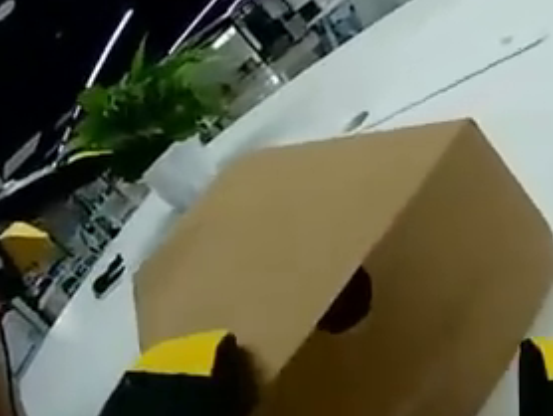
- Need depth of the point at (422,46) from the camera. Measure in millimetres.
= 538
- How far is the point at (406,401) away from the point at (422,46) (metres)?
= 0.534
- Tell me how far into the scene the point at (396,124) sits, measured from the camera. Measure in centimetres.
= 41.5
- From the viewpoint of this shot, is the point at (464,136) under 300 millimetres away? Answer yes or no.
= Yes
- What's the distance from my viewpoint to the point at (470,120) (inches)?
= 4.9
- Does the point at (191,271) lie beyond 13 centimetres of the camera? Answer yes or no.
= Yes
